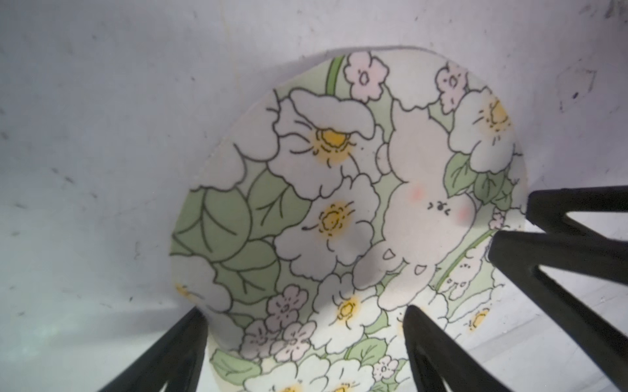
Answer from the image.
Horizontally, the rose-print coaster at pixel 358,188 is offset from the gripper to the right.
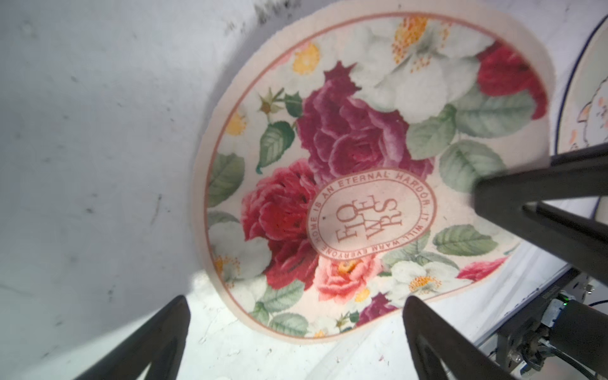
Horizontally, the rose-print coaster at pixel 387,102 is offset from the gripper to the right.
